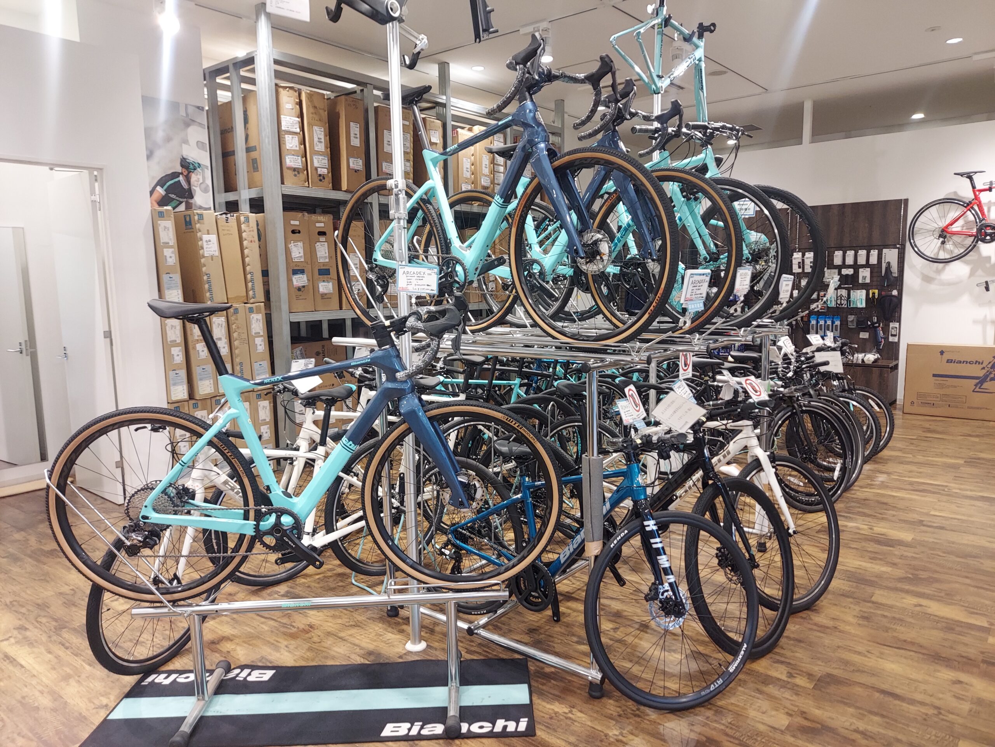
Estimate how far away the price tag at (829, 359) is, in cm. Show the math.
Edge pixels: (814, 361), (842, 361)
Real size ≈ 18.4 cm
Size in pixels = 842 - 814 = 28 px
Focal length ≈ 720 px
Depth = focal length * real size / size in pixels = 720 * 18.4 / 28 = 473.1 cm
